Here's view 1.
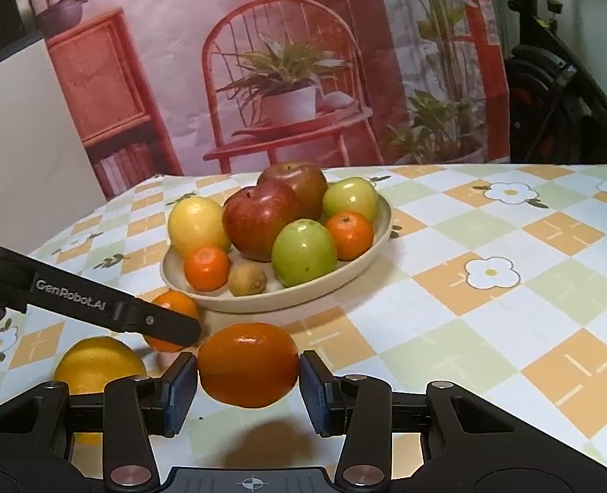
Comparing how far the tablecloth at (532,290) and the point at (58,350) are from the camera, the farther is the point at (58,350).
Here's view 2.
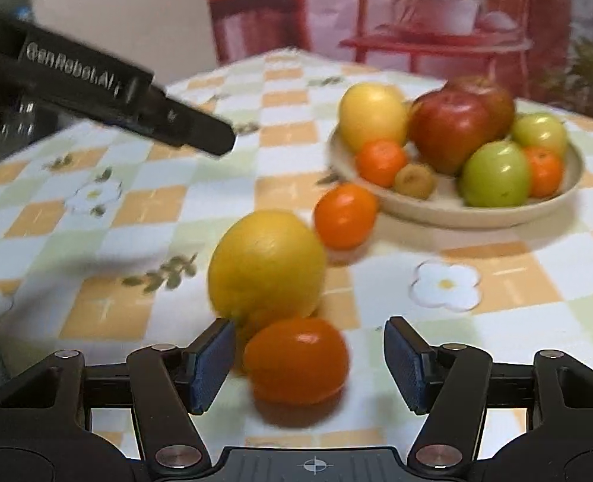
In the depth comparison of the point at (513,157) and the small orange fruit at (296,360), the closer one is the small orange fruit at (296,360).
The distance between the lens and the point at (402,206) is 253 mm.
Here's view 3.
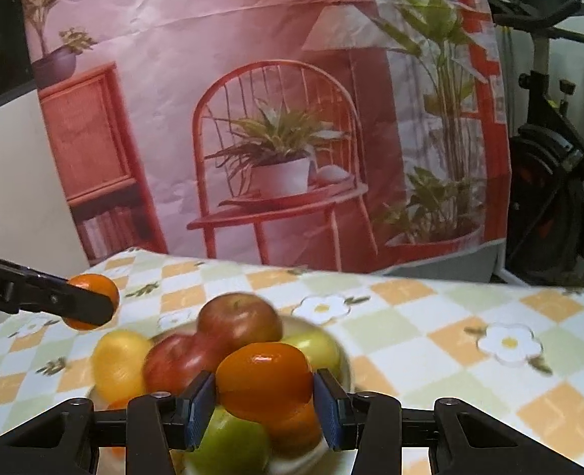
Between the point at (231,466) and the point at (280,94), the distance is 821 mm.
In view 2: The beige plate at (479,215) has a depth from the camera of 235 mm.
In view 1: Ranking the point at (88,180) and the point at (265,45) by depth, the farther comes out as the point at (88,180).
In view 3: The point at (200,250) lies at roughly 913 mm from the camera.
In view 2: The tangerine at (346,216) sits 244 mm from the camera.
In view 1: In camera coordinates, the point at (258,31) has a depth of 856 mm.
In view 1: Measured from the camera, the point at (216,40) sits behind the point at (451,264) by 569 mm.
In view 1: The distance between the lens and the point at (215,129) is 929 mm.
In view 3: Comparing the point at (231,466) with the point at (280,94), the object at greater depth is the point at (280,94).
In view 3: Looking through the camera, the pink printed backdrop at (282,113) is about 861 mm away.
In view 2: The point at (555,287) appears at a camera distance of 212 mm.
